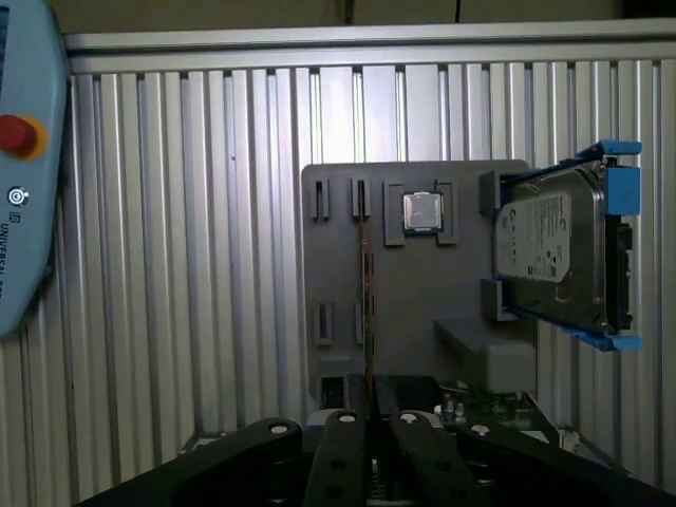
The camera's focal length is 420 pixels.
- the spot at [485, 324] camera depth (centimetres): 37.9
- the grey holder at [411, 317] depth from viewpoint (centimetres): 37.9
- the light-blue teach pendant at [22, 158] observed depth (centimetres): 34.4
- the spot at [419, 147] depth from viewpoint (centimetres): 38.0
